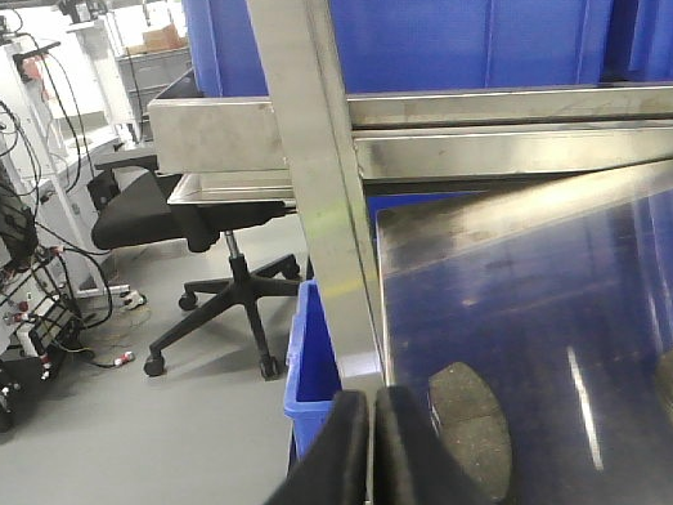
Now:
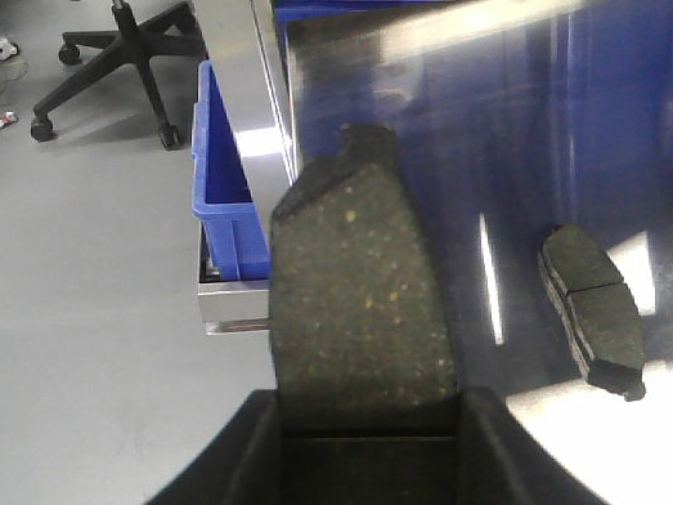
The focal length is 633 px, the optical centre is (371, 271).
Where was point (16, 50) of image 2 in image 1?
[143, 300]
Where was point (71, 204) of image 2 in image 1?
[170, 433]
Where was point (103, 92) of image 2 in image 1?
[213, 331]
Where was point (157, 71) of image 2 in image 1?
[263, 310]
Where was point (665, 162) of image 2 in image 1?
out of view
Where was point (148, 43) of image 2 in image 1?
[257, 285]
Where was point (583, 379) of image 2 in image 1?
out of view
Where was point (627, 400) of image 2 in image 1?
out of view
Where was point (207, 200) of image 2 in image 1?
[299, 398]
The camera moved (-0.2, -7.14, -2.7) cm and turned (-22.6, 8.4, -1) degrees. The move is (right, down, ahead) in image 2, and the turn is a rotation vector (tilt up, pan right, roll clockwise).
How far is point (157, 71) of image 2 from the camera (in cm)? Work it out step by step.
In image 1: (263, 310)
Lens distortion: small
Without the rotation = (263, 310) rotated by (22.6, -8.4, 1) degrees = (155, 45)
Disparity in y = 45 - 71 = -26 px
Pixels from centre = 45 - 271 = -226 px
Depth = (focal length · move down - pixels from centre · move ahead) / disparity = (633 · (-7.14) - (-226) · (-2.7)) / (-26) = (-4519.62 - 610.2) / (-26) = -5129.82 / (-26) = 197.3 cm
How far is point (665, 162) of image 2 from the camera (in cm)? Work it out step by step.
In image 1: out of view, so can't triangulate
Depth by eye ≈ 42.8 cm
